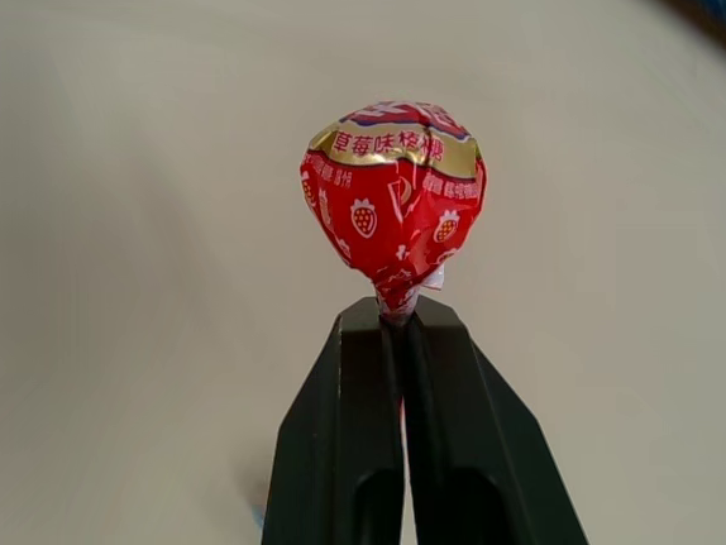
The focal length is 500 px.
Input: If you stretched a string from the point at (535,459) straight to the red lollipop near (395,202), how long would it be (inches)?
Output: 1.6
Input: How far is the red lollipop near (395,202) from where the picture was taken (inches)?
Output: 2.9
Input: The point at (419,172) from the point at (457,144), distance (inches)?
Output: 0.4
Input: Camera distance of the point at (342,412) (inches)?
Output: 2.5
Input: Measure the point at (342,412) to the point at (354,320), straight line. I need it in inches.
Output: 0.9
Input: Compute the norm of the vector from the point at (442,197) to the point at (367,220). I need it in inches.
Output: 0.5
